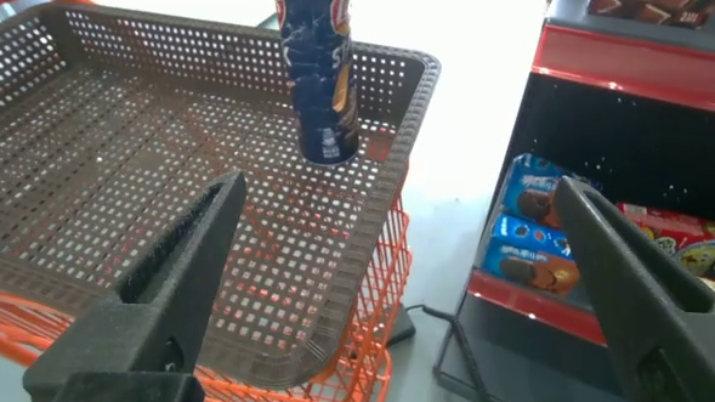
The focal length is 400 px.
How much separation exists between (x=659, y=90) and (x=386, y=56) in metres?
0.24

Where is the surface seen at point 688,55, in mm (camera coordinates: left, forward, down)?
(-251, 295, -110)

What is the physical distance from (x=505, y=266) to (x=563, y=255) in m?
0.08

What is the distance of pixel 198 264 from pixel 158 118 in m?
0.46

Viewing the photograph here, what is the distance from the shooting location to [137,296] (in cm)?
8.5

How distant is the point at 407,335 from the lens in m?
1.01

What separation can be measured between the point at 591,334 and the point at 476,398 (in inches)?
17.15

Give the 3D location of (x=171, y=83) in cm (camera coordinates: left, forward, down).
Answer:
(24.6, 53.4, -15.6)

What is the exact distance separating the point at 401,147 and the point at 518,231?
1.025 feet

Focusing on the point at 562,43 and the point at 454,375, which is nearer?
the point at 562,43

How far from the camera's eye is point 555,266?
538mm

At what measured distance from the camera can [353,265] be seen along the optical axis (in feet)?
0.84

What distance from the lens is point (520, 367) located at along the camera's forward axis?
891 millimetres

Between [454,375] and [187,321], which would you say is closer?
[187,321]

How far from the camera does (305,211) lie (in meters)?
0.39

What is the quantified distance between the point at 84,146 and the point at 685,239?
2.589 ft

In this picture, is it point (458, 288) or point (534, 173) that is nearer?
point (534, 173)

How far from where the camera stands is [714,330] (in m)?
0.07

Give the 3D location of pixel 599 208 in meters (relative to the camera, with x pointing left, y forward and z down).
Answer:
(-0.068, 0.110, 0.002)

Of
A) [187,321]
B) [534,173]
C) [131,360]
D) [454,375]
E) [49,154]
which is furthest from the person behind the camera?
[454,375]

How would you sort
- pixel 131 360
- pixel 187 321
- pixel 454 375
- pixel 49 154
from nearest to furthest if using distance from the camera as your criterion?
1. pixel 131 360
2. pixel 187 321
3. pixel 49 154
4. pixel 454 375

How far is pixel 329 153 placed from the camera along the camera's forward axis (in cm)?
39.6

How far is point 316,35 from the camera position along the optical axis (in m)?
0.30
